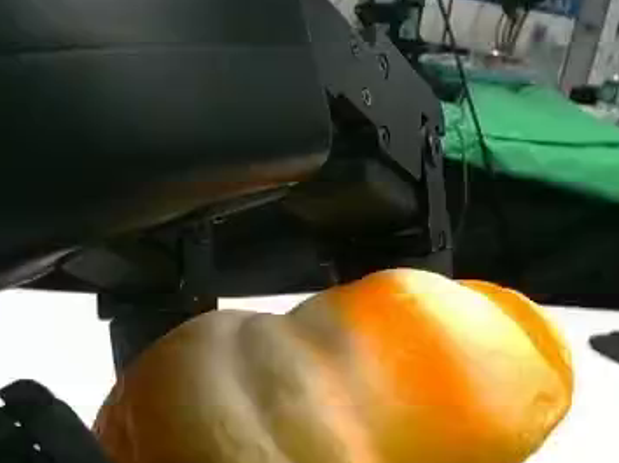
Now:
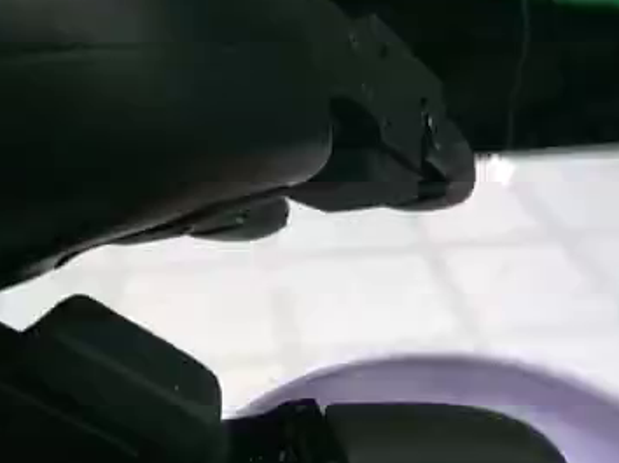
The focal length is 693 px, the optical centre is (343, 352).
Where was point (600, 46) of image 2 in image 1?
[536, 218]
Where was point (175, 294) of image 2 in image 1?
[44, 370]
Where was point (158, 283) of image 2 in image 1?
[30, 359]
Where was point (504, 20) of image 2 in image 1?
[447, 183]
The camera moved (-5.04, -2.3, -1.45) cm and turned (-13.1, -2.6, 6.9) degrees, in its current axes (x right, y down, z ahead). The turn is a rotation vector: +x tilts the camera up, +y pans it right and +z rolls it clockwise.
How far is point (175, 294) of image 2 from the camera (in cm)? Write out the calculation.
In image 1: (44, 370)
Lens distortion: small
With the camera's turn undone = (44, 370) rotated by (13.1, 2.6, -6.9) degrees = (71, 245)
Parallax in x = 71 - 175 = -104 px
Pixels from centre = 71 - 343 = -272 px
Depth = (focal length * move right - pixels from centre * move ahead) / parallax = (693 * (-5.04) - (-272) * (-1.45)) / (-104) = (-3492.72 - 394.4) / (-104) = -3887.12 / (-104) = 37.4 cm
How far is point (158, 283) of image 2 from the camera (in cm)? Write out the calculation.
In image 1: (30, 359)
Lens distortion: small
With the camera's turn undone = (30, 359) rotated by (13.1, 2.6, -6.9) degrees = (56, 236)
Parallax in x = 56 - 158 = -102 px
Pixels from centre = 56 - 343 = -287 px
Depth = (focal length * move right - pixels from centre * move ahead) / parallax = (693 * (-5.04) - (-287) * (-1.45)) / (-102) = (-3492.72 - 416.15) / (-102) = -3908.87 / (-102) = 38.3 cm
